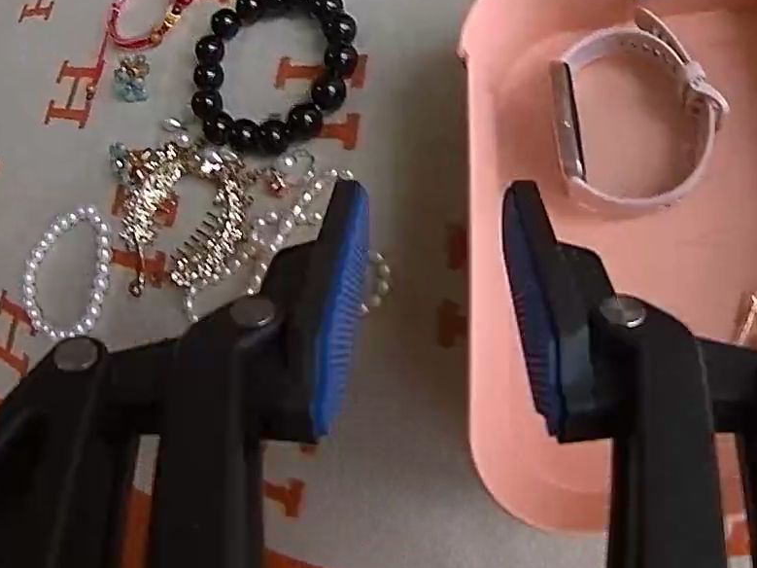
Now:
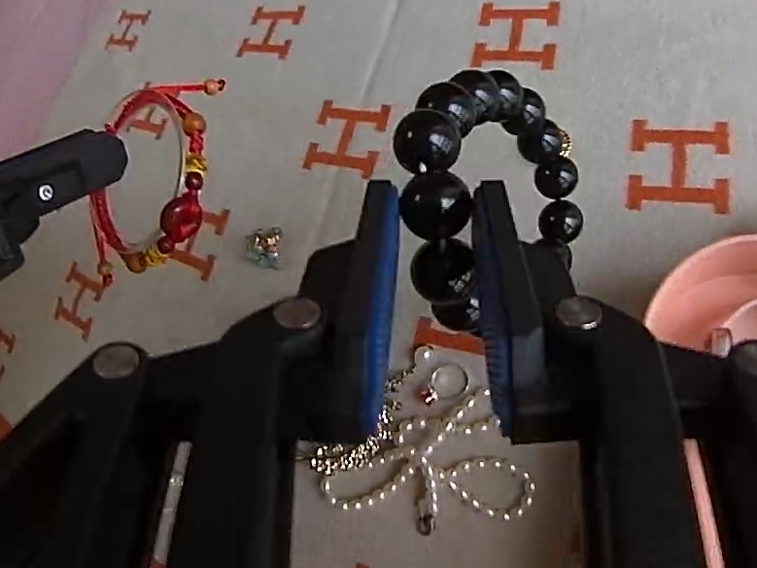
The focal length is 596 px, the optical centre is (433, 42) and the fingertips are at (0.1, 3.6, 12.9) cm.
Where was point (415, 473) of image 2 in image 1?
[269, 269]
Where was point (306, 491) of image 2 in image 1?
[176, 322]
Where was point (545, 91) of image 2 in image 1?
out of view
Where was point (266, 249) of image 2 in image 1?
[134, 82]
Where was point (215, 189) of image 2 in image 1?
[92, 46]
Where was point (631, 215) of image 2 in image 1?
out of view
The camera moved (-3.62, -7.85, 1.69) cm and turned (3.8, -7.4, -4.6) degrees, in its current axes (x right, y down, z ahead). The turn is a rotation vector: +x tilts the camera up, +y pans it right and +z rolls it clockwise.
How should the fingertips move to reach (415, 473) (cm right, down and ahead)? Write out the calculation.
In image 1: (269, 269)
Lens distortion: too large to triangulate
Depth ≈ 20.2 cm
Right of the camera ≈ -0.7 cm
Down from the camera ≈ 18.1 cm
From the fingertips = (right, down, depth) - fingertips = (-0.7, 18.1, 20.2) - (0.1, 3.6, 12.9) = (-0.8, 14.5, 7.3) cm
Between the fingers? no
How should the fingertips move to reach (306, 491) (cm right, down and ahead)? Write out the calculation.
In image 1: (176, 322)
Lens distortion: too large to triangulate
Depth ≈ 20.9 cm
Right of the camera ≈ -5.8 cm
Down from the camera ≈ 20.3 cm
From the fingertips = (right, down, depth) - fingertips = (-5.8, 20.3, 20.9) - (0.1, 3.6, 12.9) = (-5.9, 16.7, 8.0) cm
Between the fingers? no
